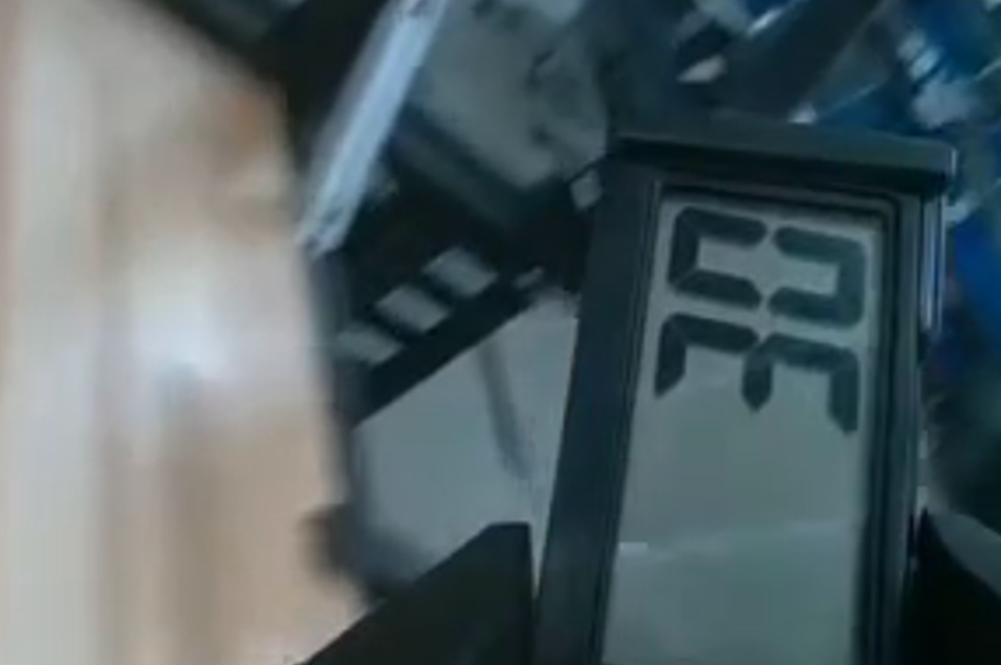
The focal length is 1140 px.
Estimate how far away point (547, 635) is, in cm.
10.0
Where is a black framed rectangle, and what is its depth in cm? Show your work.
Location: (733, 505)
Opposite edges: (565, 436), (914, 463)
Size in pixels = √((914 - 565)² + (463 - 436)²) = 350 px
True size ≈ 3.2 cm
Distance from the camera = focal length · true size / size in pixels = 1140 · 3.2 / 350 = 10.4 cm
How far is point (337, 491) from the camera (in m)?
0.459
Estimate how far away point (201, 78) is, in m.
0.565
